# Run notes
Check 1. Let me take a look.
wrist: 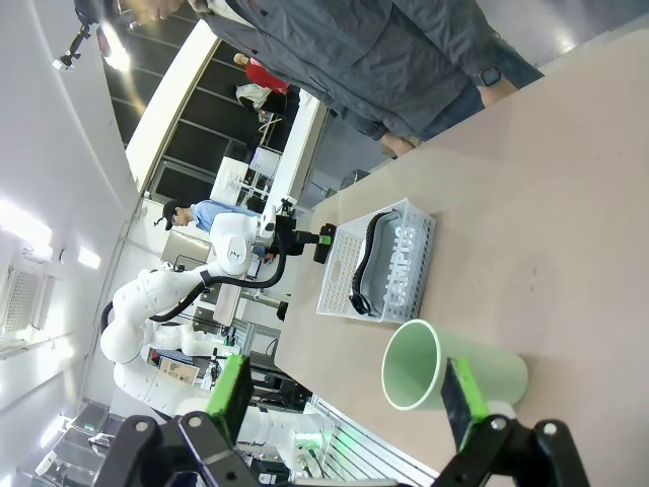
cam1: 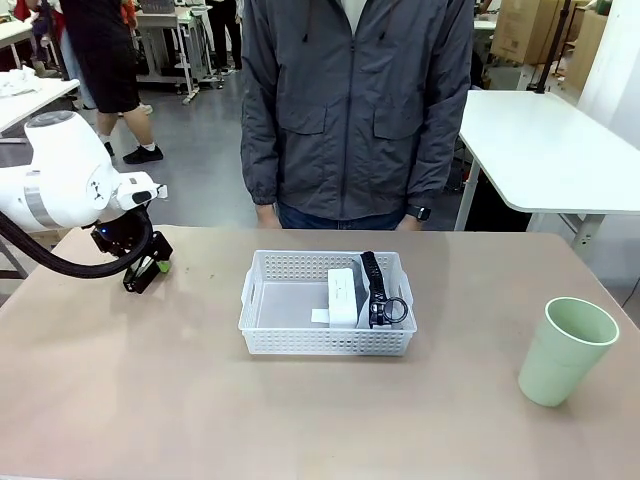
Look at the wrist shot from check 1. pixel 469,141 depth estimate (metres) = 0.64
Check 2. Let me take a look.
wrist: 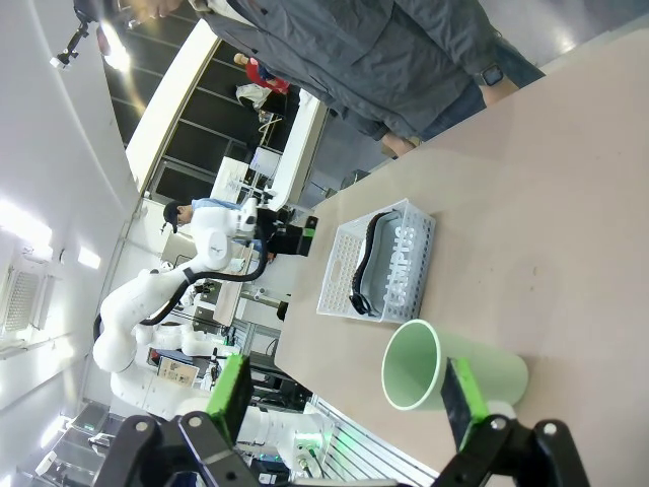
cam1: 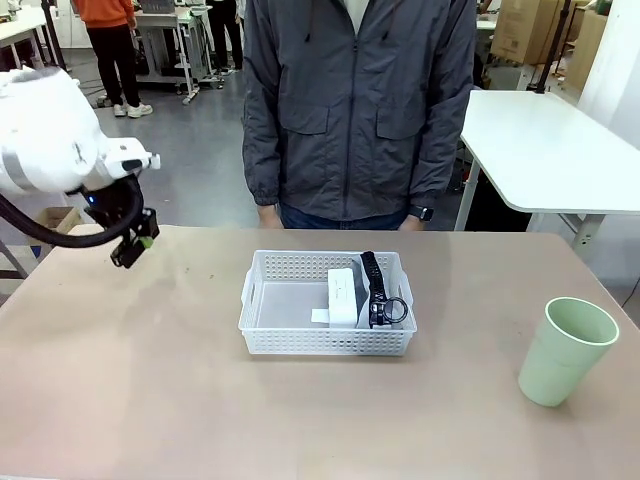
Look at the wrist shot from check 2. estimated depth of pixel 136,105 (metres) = 4.80
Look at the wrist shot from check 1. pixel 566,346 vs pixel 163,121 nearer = pixel 566,346
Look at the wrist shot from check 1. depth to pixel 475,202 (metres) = 0.59
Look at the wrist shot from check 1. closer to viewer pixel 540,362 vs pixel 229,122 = pixel 540,362
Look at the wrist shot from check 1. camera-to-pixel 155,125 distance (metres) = 5.11
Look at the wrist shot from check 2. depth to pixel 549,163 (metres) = 0.43
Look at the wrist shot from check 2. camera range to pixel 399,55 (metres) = 0.61
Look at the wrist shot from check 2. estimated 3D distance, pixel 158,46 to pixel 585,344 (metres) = 6.15
